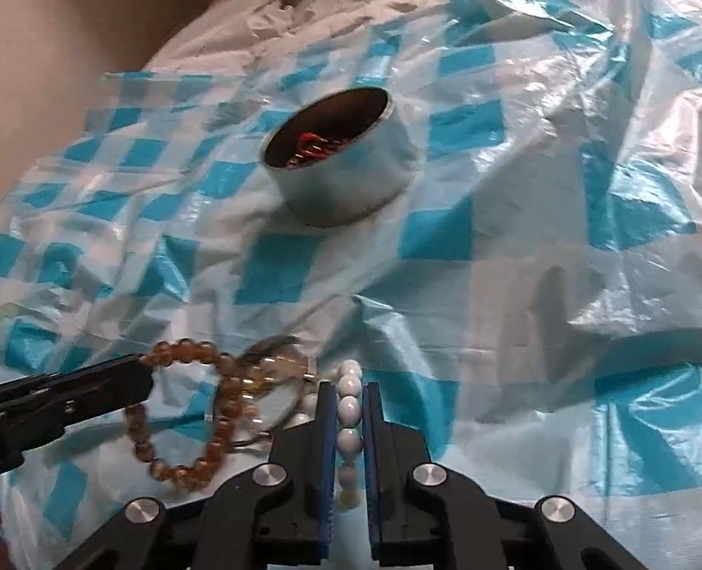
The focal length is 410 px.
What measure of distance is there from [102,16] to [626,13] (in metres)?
1.134

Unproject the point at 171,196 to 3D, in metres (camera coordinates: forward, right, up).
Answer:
(0.436, -0.207, 0.103)

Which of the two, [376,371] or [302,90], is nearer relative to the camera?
[376,371]

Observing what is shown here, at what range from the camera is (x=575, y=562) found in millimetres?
48

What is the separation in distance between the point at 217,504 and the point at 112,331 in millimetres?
293

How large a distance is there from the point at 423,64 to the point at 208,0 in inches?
41.97

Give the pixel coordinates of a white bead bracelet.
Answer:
[348,416]

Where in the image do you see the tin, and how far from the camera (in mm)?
(340, 164), 230 mm

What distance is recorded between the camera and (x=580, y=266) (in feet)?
0.485

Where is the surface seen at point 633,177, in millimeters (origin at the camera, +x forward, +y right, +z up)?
(159, 137, 53)

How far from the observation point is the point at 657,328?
121 millimetres

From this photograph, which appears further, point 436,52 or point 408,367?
point 436,52

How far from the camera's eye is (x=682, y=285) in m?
0.121

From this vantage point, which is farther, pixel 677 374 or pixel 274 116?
pixel 274 116

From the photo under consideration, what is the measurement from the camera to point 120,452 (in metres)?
0.213

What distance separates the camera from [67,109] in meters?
0.717

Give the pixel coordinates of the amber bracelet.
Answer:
(188,416)

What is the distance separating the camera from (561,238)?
0.515 ft

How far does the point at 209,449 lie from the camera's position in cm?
18.0

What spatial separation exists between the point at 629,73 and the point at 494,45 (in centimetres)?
16.6
